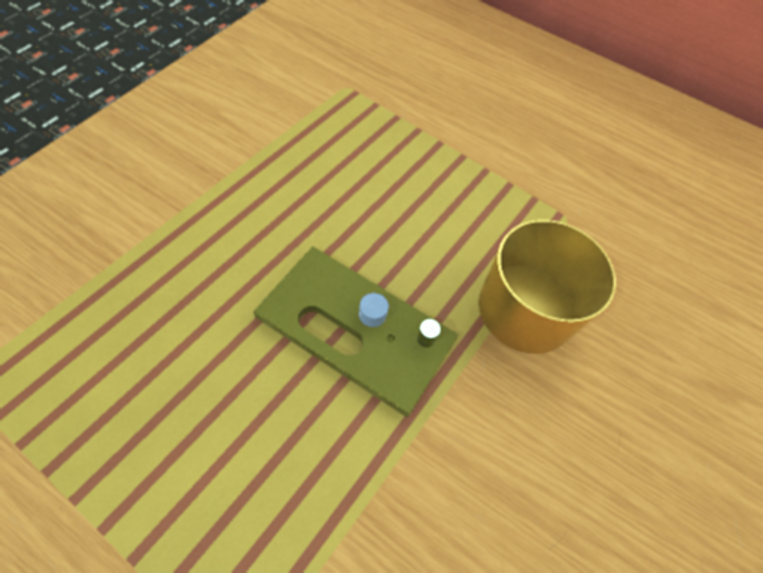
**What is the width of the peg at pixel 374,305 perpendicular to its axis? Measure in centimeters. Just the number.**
2.1

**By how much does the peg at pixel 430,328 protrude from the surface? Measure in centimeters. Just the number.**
1.9

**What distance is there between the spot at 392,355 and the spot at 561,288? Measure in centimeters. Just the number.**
16.1

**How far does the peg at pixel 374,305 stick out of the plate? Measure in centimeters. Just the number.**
1.5

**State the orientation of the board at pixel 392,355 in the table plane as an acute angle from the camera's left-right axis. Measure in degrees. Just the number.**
33

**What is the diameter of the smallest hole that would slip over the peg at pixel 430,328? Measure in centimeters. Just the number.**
1.4

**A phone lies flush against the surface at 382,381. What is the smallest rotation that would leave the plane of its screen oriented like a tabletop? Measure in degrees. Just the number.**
0

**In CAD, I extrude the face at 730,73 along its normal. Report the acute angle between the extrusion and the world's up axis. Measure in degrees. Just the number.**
90

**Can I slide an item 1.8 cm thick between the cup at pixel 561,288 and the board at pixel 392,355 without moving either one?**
yes

